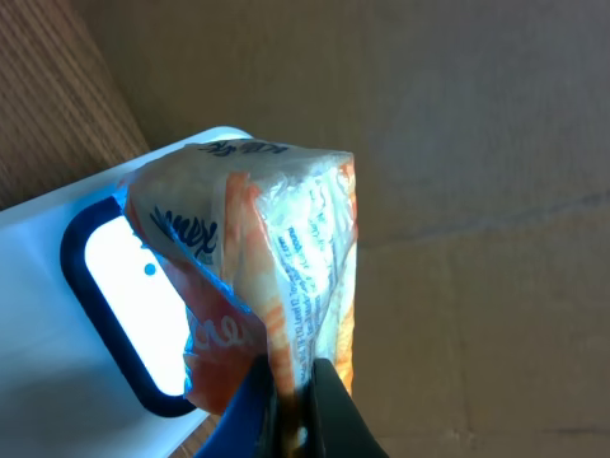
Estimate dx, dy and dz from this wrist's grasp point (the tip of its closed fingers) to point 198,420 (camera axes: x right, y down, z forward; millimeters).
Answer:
(-34, 28, 39)

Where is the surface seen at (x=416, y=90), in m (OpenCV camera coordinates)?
(0.052, -0.064, 0.191)

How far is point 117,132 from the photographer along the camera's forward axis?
220 mm

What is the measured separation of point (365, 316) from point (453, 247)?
70mm

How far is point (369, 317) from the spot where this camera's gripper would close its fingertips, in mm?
163

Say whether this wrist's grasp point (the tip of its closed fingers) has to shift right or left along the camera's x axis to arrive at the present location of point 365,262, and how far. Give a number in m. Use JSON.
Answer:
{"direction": "right", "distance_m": 0.035}

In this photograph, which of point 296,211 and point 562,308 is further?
point 562,308

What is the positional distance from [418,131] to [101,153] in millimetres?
156

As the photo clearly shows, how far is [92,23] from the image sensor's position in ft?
0.727

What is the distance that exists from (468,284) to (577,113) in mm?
96

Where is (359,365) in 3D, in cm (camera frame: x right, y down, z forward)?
(3.5, 8.9, 26.9)

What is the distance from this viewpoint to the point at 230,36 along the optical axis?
0.689 feet

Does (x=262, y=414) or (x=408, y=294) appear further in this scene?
(x=408, y=294)

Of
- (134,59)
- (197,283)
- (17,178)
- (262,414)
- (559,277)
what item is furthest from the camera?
(134,59)

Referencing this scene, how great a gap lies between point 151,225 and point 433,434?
258mm

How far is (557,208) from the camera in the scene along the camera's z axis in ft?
0.623

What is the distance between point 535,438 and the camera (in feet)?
0.806

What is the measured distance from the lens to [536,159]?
18.5 cm

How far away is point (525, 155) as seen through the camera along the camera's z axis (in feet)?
0.610

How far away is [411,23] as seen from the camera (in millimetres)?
180

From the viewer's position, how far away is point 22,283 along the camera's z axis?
0.102m

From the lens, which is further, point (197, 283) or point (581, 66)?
point (581, 66)

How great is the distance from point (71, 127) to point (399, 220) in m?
0.168

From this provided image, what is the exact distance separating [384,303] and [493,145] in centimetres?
10.7

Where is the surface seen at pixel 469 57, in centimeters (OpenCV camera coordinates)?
(7.1, -7.4, 17.8)

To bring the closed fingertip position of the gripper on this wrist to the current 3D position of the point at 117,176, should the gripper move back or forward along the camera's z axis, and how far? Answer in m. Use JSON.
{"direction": "forward", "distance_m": 0.028}

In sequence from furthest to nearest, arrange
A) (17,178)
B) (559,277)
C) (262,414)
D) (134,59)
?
(134,59), (559,277), (17,178), (262,414)
